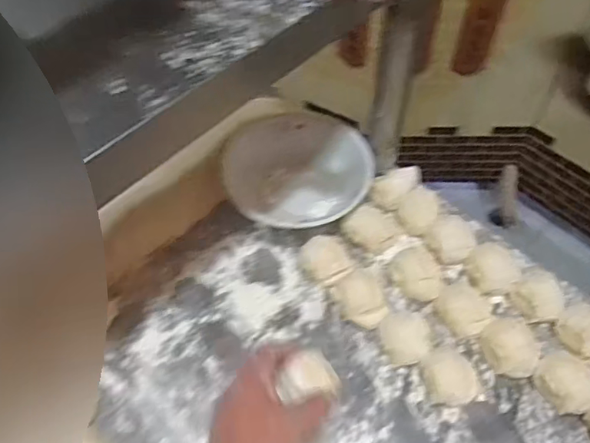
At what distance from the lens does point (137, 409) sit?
1.719 feet

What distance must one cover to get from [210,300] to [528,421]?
33.1 centimetres

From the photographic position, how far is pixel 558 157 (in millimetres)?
1322

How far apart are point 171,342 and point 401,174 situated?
32.0 centimetres

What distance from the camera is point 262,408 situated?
1.257ft

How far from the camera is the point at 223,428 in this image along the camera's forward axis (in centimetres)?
38.0

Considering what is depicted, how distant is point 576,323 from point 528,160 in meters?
0.946

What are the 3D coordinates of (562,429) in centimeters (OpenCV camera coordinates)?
(24.6, 19.1, 50.8)

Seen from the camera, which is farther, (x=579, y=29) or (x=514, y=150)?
(x=514, y=150)

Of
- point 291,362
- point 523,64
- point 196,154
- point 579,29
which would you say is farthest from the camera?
point 523,64

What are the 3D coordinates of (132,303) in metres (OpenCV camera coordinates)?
(-0.174, 0.088, 0.585)

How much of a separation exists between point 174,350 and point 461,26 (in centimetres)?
83.4

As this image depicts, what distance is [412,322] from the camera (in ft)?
1.750

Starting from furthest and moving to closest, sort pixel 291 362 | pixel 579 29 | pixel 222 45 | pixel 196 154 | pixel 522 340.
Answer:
pixel 579 29
pixel 196 154
pixel 522 340
pixel 291 362
pixel 222 45

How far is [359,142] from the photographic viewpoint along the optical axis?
63.3cm

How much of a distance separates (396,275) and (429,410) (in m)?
0.138

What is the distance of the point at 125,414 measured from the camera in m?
0.521

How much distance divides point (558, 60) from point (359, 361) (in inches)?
34.82

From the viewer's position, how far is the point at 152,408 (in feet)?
1.720

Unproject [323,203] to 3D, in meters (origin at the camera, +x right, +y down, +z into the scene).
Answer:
(0.033, -0.022, 0.646)

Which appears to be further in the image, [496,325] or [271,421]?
[496,325]

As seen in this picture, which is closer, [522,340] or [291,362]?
[291,362]

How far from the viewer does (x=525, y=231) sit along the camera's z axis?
156.7cm
